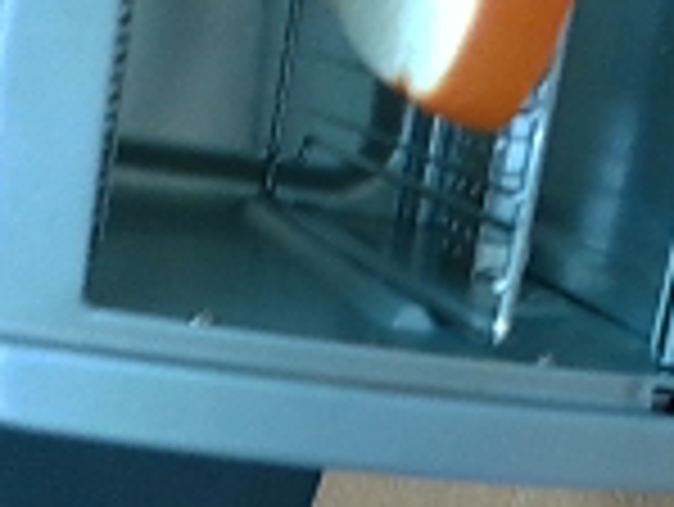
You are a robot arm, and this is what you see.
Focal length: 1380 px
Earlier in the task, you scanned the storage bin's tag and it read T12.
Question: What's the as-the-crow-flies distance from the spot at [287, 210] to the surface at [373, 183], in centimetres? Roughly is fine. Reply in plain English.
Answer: The estimated distance from the surface at [373, 183] to the spot at [287, 210] is 5 centimeters.

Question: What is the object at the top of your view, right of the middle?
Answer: It is a rounded object with an orange side and a whitish side.

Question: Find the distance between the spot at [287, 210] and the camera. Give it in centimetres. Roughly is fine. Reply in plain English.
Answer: The range from the camera to the spot at [287, 210] is 48 centimeters.

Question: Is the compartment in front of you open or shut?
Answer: open

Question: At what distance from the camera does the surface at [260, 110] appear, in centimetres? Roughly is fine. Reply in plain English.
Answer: Seen from the camera, the surface at [260, 110] lies at a depth of 51 centimeters.

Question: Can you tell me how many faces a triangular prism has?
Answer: five

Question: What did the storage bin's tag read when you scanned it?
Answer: T12

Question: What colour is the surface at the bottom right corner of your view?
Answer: tan

